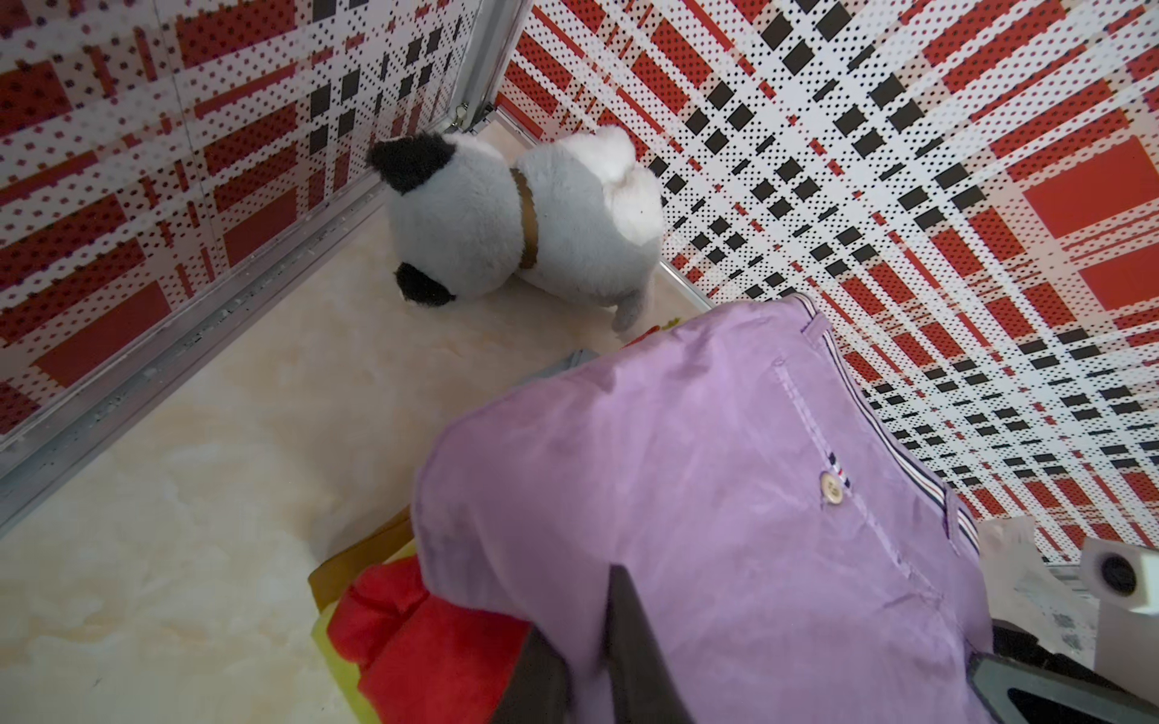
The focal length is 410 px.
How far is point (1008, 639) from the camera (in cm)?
26.2
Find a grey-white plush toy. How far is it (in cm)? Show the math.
Position in the image: (521, 225)
Edges: (392, 237), (663, 228)
Size in pixels = √((663 − 392)² + (237 − 228)²) = 271 px
Physical size ≈ 22.5 cm
Depth = focal length × physical size / size in pixels = 410 × 22.5 / 271 = 34.0 cm
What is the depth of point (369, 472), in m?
0.28
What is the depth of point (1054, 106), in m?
0.35
